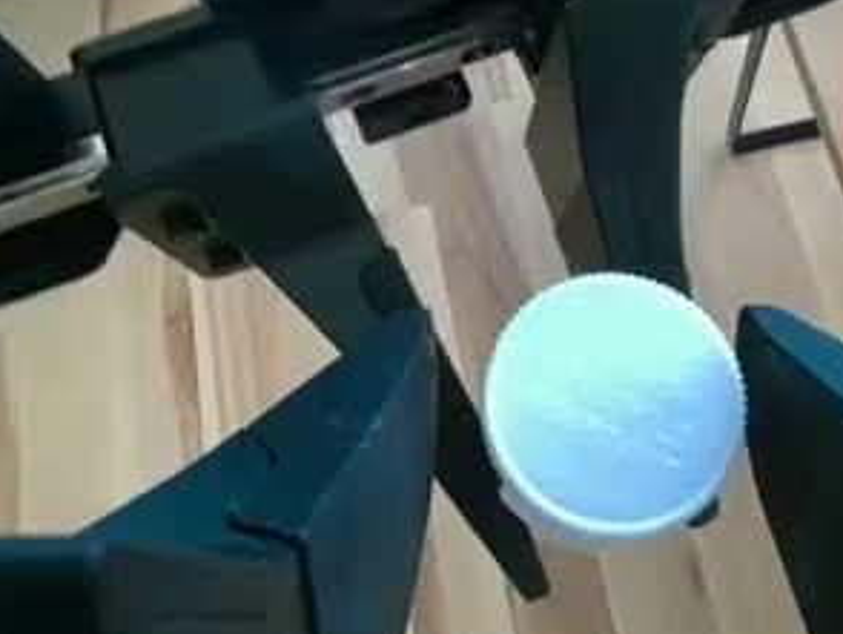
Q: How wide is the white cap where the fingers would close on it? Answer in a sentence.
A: To grasp the white cap, the gripper must open about 0.03 m.
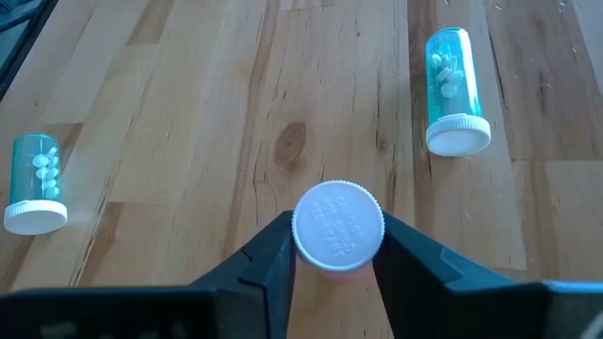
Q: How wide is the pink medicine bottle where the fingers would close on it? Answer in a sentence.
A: To grasp the pink medicine bottle, the gripper must open about 0.03 m.
